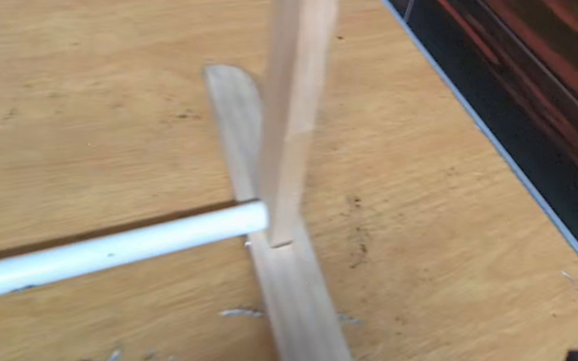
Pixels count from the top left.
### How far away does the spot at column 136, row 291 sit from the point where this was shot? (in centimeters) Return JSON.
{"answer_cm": 22.5}

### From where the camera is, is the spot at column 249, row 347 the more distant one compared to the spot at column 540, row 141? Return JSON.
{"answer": false}

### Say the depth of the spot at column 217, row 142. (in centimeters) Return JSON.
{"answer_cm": 28.1}

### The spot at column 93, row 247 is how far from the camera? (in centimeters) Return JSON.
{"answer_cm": 21.2}

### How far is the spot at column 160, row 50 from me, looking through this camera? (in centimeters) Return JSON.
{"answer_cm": 31.7}

